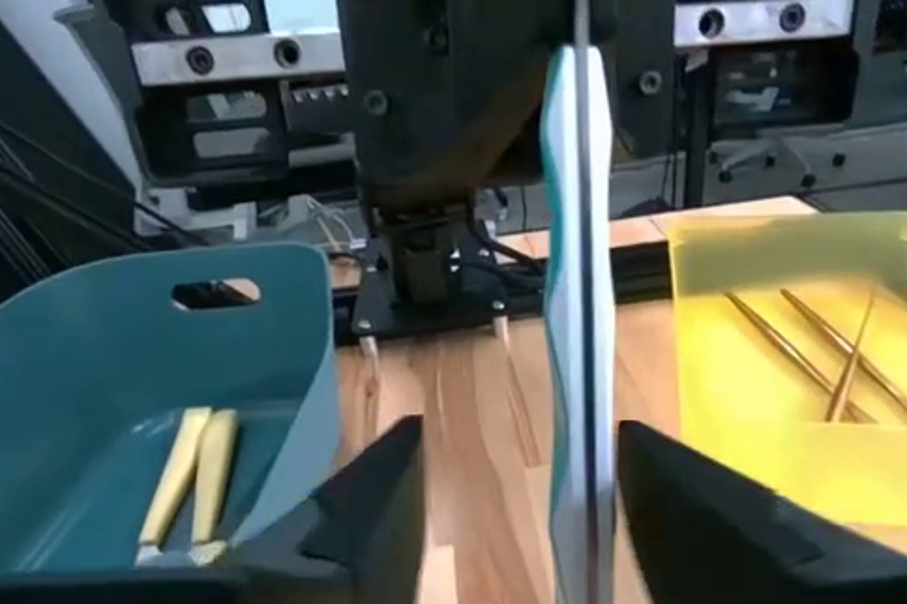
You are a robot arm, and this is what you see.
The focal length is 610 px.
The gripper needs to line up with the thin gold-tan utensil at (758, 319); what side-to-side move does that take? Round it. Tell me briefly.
That's 20 centimeters right.
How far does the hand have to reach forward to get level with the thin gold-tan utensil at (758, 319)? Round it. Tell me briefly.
34 centimeters.
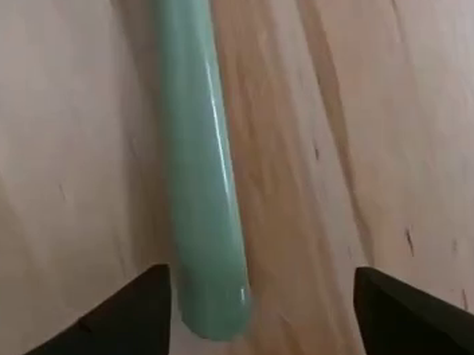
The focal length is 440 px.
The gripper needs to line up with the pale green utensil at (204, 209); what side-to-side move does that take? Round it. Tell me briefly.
That's 2 centimeters left.
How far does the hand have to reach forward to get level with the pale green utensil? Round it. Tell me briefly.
1 centimeter.
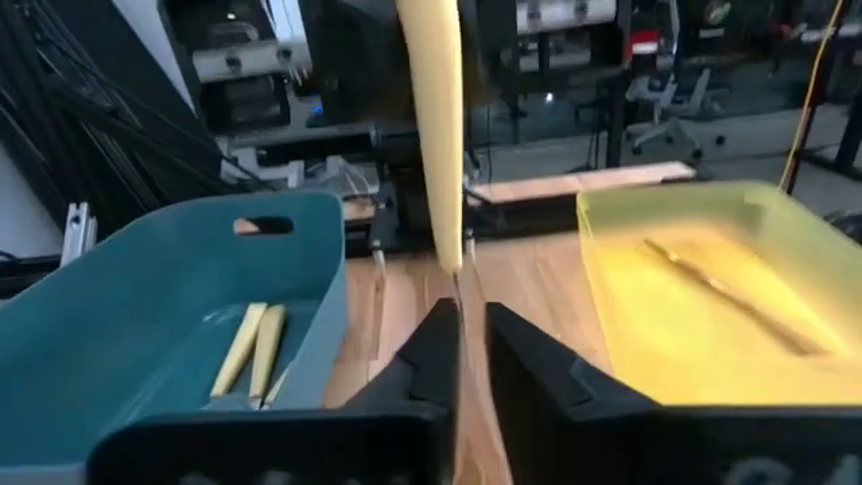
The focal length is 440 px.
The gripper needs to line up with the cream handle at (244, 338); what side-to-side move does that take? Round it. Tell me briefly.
That's 18 centimeters left.
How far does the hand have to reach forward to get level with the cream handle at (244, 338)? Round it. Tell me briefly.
23 centimeters.
